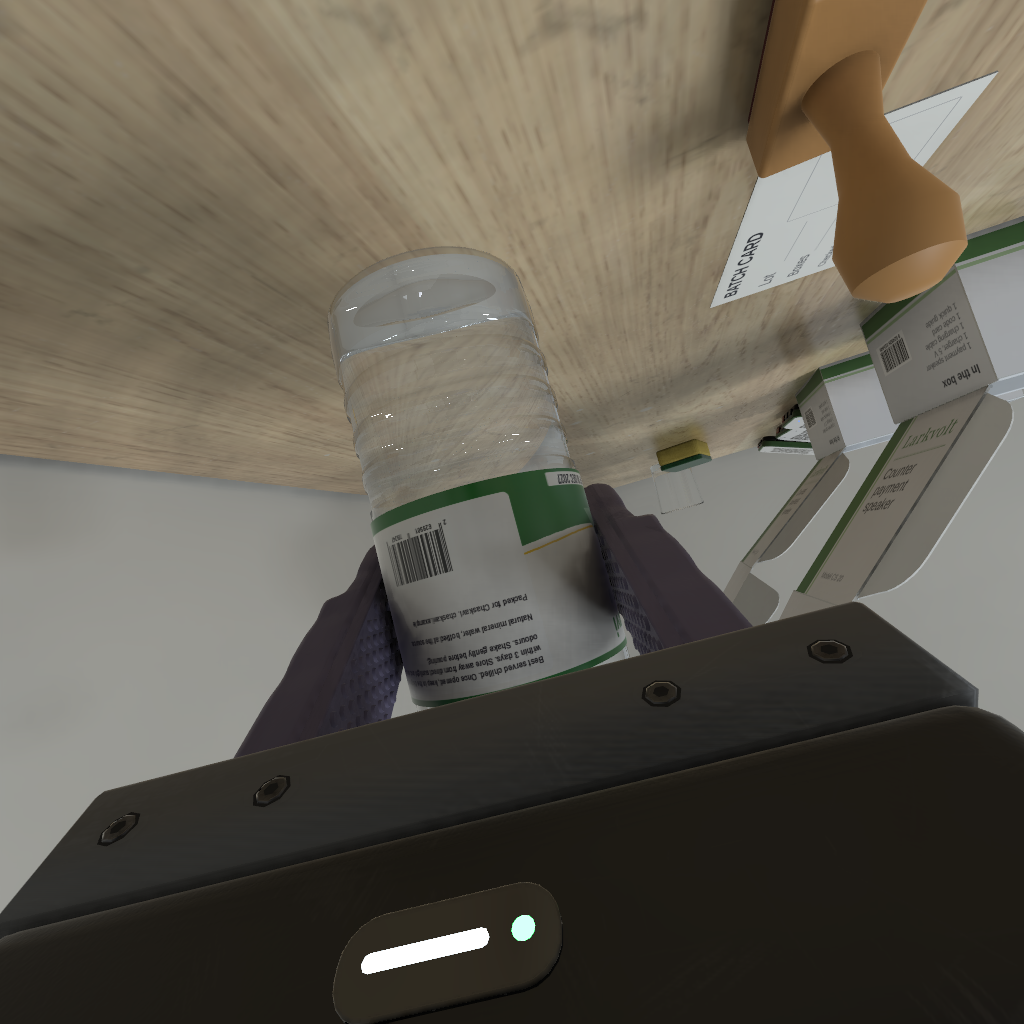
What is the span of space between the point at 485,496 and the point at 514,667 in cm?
4.0

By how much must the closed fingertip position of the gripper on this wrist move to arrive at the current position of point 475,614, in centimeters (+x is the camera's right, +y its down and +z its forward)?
(-0.3, 1.3, -6.1)

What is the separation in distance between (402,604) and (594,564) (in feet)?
0.164

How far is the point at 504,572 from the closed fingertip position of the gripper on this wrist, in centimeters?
6.1

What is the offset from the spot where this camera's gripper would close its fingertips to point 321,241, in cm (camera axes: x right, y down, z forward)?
(-5.7, -10.0, -0.9)

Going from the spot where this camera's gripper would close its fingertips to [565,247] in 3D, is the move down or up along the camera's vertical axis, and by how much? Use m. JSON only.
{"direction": "up", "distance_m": 0.118}

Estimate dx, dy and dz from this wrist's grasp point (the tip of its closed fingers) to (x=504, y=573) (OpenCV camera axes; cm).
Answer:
(0.4, 0.3, -6.0)

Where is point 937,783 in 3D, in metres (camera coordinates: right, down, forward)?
(0.036, 0.023, 0.046)

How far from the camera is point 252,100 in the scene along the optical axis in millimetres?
124

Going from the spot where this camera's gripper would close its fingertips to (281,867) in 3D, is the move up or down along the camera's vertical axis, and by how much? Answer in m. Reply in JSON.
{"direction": "down", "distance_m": 0.027}

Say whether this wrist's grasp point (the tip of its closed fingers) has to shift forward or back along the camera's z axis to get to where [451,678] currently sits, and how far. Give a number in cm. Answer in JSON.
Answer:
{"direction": "back", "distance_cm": 5.9}

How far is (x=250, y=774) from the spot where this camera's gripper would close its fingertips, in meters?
0.120

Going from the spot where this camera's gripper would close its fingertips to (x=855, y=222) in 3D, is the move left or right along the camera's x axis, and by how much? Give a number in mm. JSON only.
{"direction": "right", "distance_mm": 89}

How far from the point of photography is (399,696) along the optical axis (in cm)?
57.0

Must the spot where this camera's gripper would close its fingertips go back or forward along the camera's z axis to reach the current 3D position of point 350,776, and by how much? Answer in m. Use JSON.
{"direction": "back", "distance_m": 0.119}

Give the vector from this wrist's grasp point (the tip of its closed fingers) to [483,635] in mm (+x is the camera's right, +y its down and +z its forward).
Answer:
(-1, 17, -62)

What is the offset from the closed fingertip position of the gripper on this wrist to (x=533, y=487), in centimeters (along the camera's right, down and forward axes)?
(1.1, -1.7, -5.4)

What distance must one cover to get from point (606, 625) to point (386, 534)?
6.0cm

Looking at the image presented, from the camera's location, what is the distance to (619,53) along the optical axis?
0.449ft

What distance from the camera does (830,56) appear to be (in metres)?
0.129
